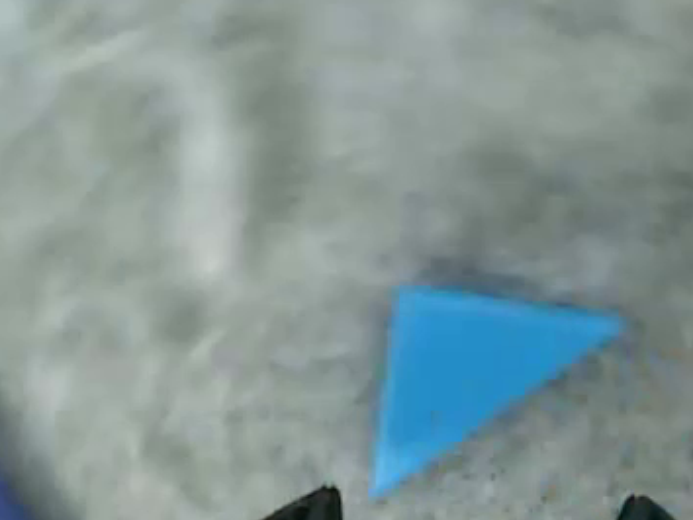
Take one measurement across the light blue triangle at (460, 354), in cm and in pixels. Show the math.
Physical span: about 2.6 cm
Endpoints: (414, 285), (500, 413)
Span in the image = sqrt((500 - 414)^2 + (413 - 285)^2) = 154 px
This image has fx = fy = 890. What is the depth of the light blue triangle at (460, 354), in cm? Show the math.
Depth = focal length * physical span / span in the image = 890 * 2.6 / 154 = 15.0 cm
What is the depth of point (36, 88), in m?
0.145
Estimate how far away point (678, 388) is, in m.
0.154
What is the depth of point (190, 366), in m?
0.156
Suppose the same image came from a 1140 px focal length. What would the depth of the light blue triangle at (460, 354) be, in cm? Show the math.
Depth = focal length * physical span / span in the image = 1140 * 2.6 / 154 = 19.2 cm
